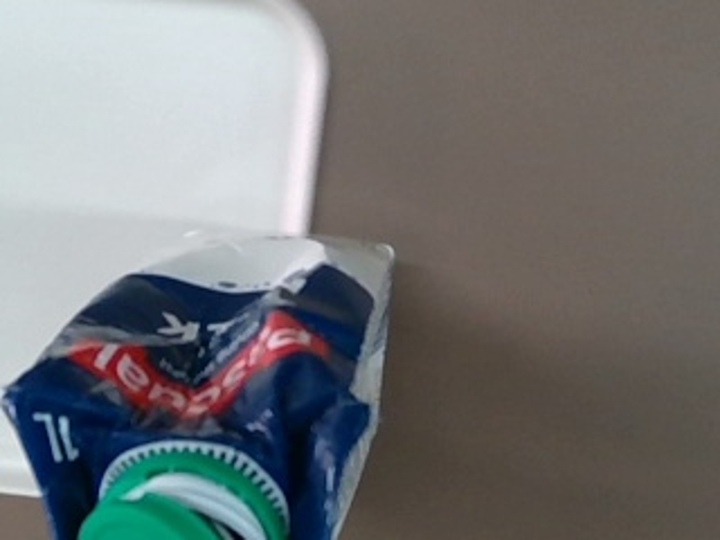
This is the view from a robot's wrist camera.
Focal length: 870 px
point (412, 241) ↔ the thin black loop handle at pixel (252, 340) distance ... no thin black loop handle in view
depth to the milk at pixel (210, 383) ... 5.5 inches
